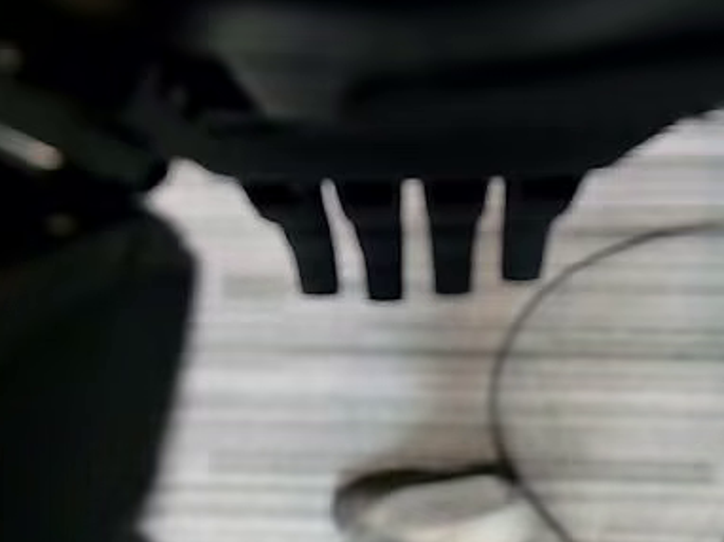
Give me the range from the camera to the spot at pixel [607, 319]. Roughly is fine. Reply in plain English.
Roughly 0.56 metres.

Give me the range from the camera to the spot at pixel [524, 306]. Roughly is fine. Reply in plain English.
Roughly 0.57 metres.

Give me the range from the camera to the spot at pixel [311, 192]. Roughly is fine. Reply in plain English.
Roughly 0.13 metres.

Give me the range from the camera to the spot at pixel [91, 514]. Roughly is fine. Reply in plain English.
Roughly 0.08 metres.

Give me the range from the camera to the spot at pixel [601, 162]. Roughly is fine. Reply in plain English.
Roughly 0.07 metres.

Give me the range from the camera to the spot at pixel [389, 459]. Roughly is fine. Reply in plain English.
Roughly 0.59 metres.

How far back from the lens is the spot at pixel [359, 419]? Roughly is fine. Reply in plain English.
Roughly 0.59 metres.

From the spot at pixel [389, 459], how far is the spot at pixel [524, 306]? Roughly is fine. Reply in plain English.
Approximately 0.21 metres.

